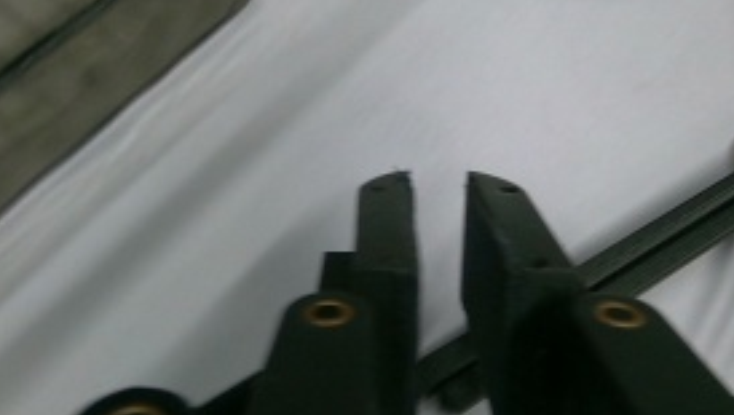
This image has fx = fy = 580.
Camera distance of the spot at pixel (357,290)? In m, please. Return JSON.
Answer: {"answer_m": 0.076}
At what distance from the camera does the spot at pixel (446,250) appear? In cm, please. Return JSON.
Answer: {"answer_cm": 13.0}
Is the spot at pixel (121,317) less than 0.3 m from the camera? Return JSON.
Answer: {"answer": true}
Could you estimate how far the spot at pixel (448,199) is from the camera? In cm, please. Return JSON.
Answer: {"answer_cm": 13.5}
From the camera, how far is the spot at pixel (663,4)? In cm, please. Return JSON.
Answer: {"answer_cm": 15.8}
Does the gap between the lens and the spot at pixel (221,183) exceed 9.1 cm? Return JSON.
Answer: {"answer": true}
